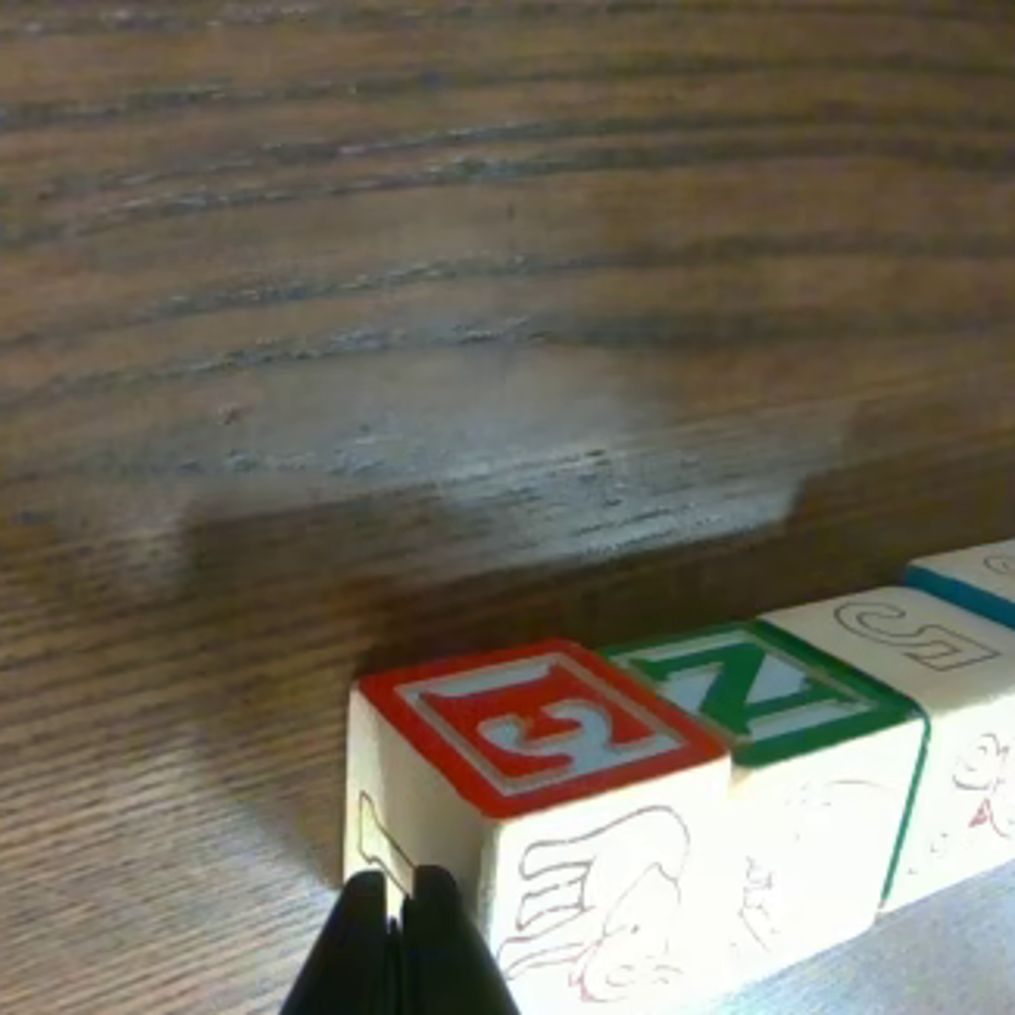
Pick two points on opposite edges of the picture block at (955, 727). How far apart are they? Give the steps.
True size ≈ 3.8 cm
Edge pixels: (896, 588), (1011, 858)
Size in pixels = √((1011 - 896)² + (858 - 588)²) = 293 px
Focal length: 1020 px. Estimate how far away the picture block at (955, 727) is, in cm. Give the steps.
Distance = focal length × true size / size in pixels = 1020 × 3.8 / 293 = 13.2 cm
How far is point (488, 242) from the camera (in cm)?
10.2
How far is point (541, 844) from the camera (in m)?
0.091
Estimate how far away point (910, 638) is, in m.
0.131
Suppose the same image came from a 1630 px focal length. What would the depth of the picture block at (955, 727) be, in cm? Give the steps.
Distance = focal length × true size / size in pixels = 1630 × 3.8 / 293 = 21.1 cm
